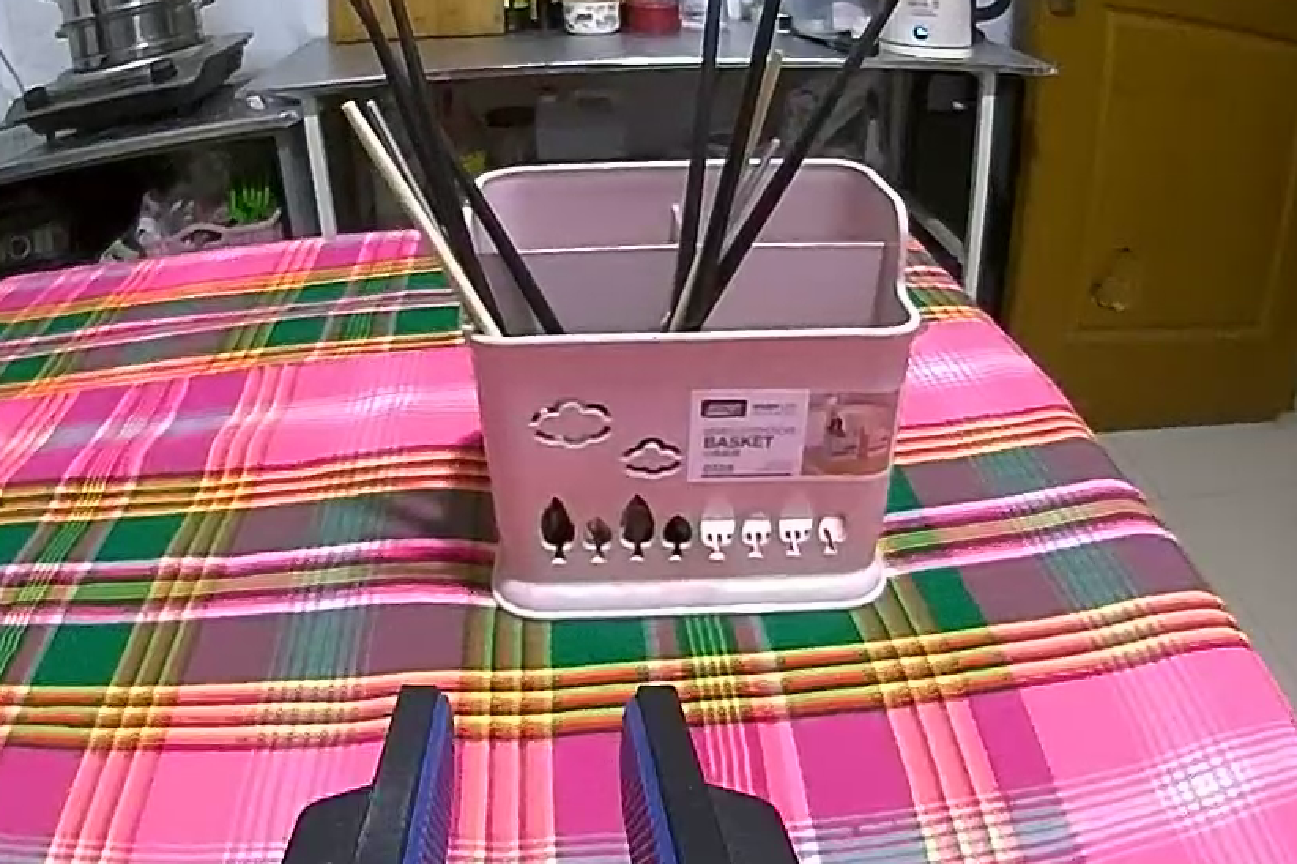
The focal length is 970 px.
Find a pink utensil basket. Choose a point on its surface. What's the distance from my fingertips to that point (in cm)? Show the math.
Where the fingertips would meet: at (537, 745), depth ~ 12.9 cm
Pink utensil basket: at (749, 432), depth ~ 31.3 cm
Ahead = object depth - fingertip depth = 31.3 - 12.9 = 18.4 cm
Right of the fingertips ~ 7.1 cm
Down from the fingertips ~ -5.1 cm
Straight-line distance = sqrt(ahead**2 + right**2 + down**2) = sqrt(18.4**2 + 7.1**2 + (-5.1)**2) = 20.4 cm
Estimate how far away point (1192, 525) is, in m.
1.446
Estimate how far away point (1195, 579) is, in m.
0.328
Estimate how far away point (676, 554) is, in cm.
34.5
